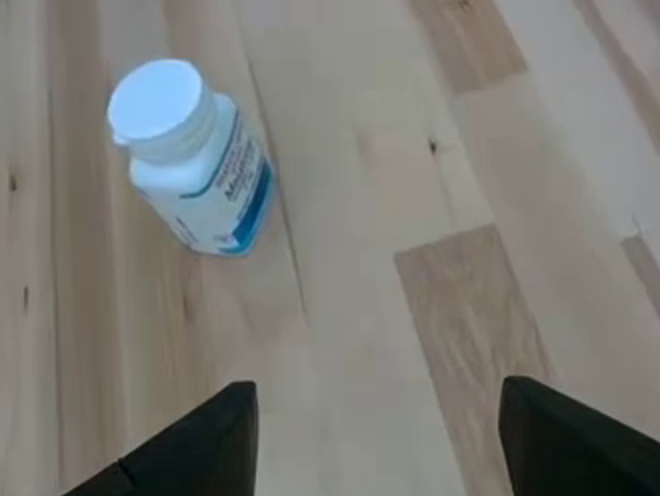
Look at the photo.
How far is the white bottle from the end effector fingertips?
A. 17 cm
B. 10 cm
A. 17 cm
I need to center on the white cap. Shift left or right?
A. left
B. right
A. left
Would a 26 cm advance of the TCP along its approach vector fall short of the white cap?
A. Yes
B. No
B. No
